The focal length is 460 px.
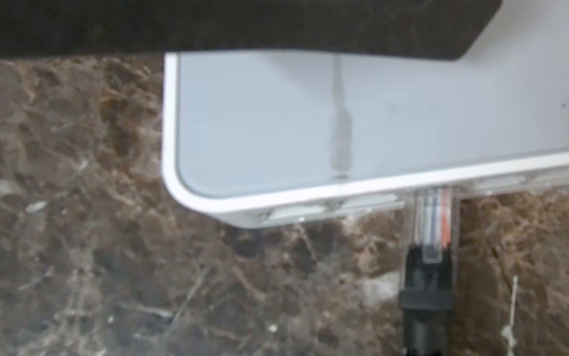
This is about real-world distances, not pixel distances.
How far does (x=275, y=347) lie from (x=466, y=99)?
66mm

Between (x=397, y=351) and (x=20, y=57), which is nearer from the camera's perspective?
(x=20, y=57)

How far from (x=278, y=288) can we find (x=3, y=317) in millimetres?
60

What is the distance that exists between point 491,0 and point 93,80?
103mm

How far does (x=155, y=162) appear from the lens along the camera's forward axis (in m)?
0.127

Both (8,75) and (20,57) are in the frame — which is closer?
(20,57)

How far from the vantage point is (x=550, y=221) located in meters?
0.099

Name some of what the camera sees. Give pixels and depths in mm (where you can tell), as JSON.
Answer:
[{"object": "white switch", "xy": [410, 88], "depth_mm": 89}, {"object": "plug", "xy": [433, 225]}, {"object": "black cable", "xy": [424, 337]}]

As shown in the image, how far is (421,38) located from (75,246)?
9.2cm

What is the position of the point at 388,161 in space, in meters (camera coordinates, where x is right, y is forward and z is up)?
(0.020, 0.088, 0.003)

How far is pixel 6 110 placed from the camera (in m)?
0.140

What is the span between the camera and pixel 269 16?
0.219 ft

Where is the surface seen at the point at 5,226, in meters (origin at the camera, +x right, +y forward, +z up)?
(-0.060, 0.132, -0.009)

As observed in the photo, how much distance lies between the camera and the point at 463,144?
3.31 inches

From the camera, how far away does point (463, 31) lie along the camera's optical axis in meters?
0.078

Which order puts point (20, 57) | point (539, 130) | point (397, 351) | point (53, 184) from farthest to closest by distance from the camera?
point (53, 184) → point (397, 351) → point (539, 130) → point (20, 57)

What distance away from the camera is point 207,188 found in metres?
0.096

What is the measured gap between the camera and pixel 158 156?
0.128 metres
